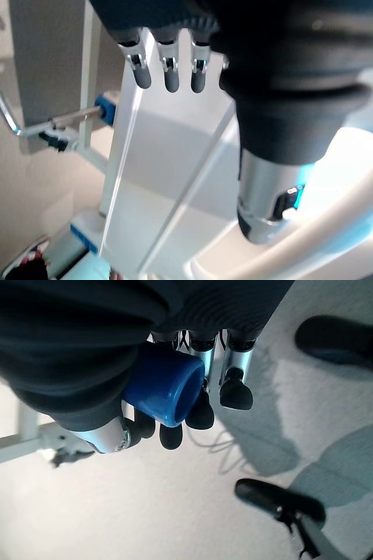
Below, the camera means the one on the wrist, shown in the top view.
> What's the front-to-back distance from pixel 155,30 to pixel 327,215, relative to the camera? Answer in a sentence.
Compared with pixel 155,30, pixel 327,215 is farther from the lens by 65 mm.
> Depth order question: does pixel 139,132 come after pixel 27,73 going away from the camera? Answer yes or no.
No.
> Could you estimate how far pixel 253,238 is from the camera? Answer in a sentence.
The distance from the camera to pixel 253,238 comes out to 97 mm.
> Tell me the distance from the viewpoint to pixel 240,61. Answer in a sentence.
The photo places pixel 240,61 at a depth of 56 mm.
